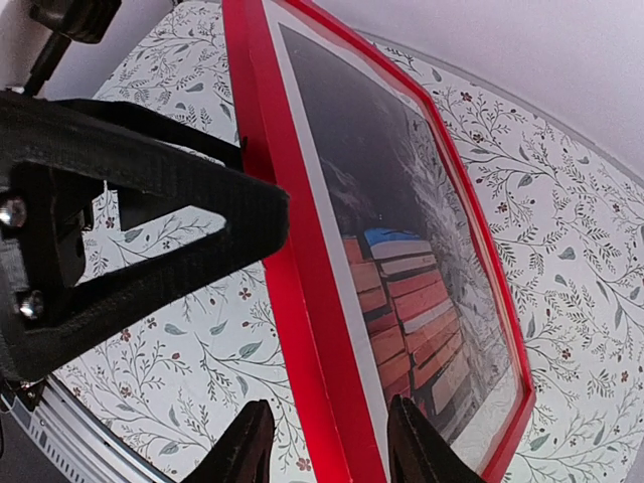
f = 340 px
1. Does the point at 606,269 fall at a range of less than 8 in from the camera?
Nope
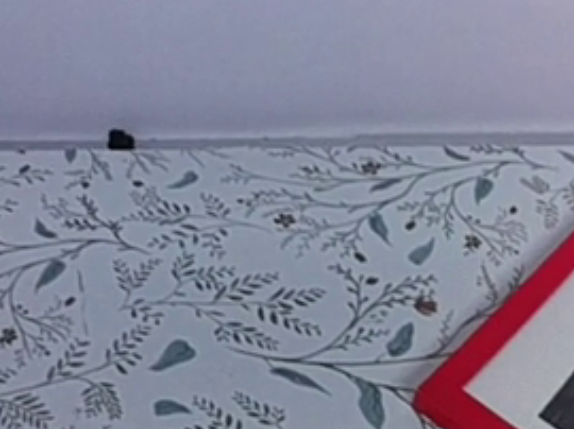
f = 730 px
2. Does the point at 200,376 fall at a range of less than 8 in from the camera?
Nope
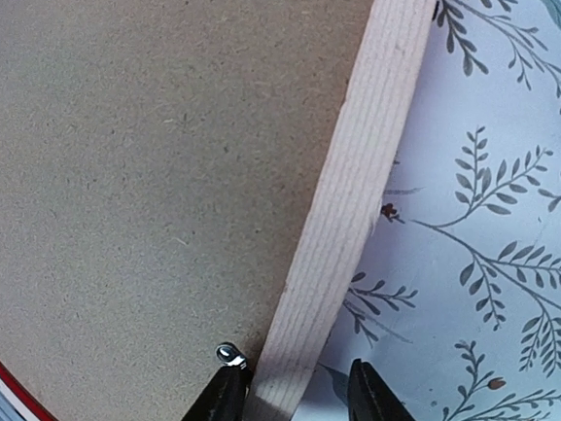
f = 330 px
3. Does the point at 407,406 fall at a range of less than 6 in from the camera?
Yep
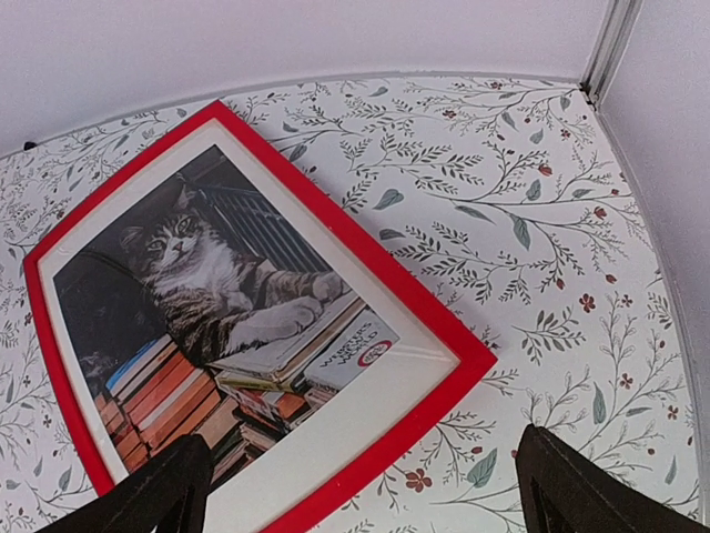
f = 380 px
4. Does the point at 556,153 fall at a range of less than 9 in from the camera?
Nope
